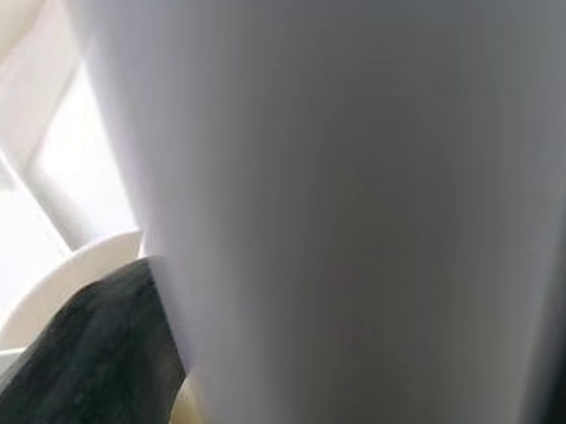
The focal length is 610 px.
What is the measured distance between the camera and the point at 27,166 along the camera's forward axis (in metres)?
0.32

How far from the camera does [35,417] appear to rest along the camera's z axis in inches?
2.42

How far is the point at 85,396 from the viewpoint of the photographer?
65 mm

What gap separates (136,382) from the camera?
0.234 feet

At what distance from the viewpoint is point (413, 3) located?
41 mm
